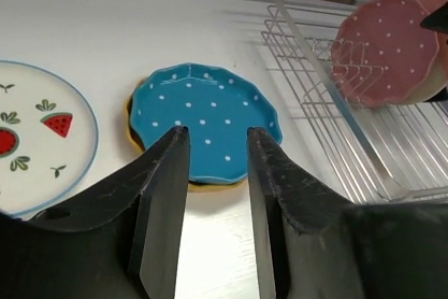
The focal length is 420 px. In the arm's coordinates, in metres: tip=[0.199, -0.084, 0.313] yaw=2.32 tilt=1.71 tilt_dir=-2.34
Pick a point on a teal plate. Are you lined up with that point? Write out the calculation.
Teal plate: at (204, 98)
Spot straight below the gripper: below the image
Gap right in the image: about 0.077 m
Gap up in the image: about 0.315 m
Image right, in the arm's axes = (cos(yaw), sin(yaw)) = (cos(2.32), sin(2.32)) = (-0.681, 0.732)
Image up, in the arm's axes = (-sin(yaw), cos(yaw)) = (-0.732, -0.681)
Move = gap right * image right + gap up * image up = 0.077 * (-0.681, 0.732) + 0.315 * (-0.732, -0.681) = (-0.283, -0.158) m
Goal = tip + move = (0.199, -0.084) + (-0.283, -0.158) = (-0.084, -0.242) m
Distance to move = sqrt((-0.283)^2 + (-0.158)^2) = 0.324 m
Lined up (within 0.02 m)? 0.324 >= 0.02, so no
